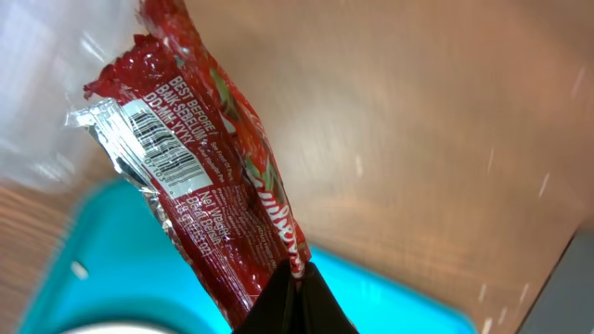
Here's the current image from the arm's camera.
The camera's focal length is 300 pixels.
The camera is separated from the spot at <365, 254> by 0.297 metres.
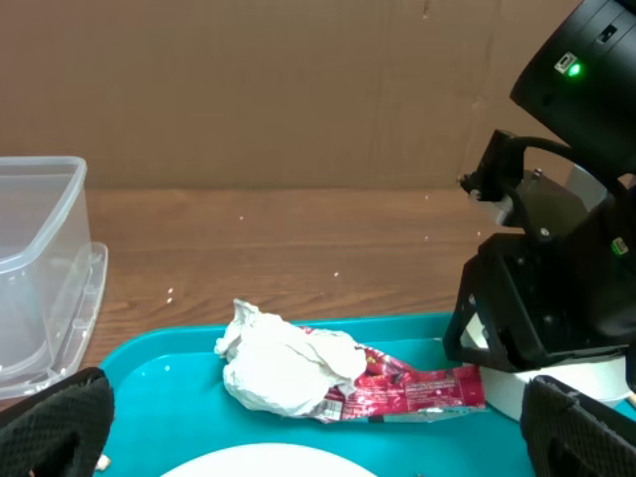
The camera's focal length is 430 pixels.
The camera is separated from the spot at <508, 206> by 0.247 metres.
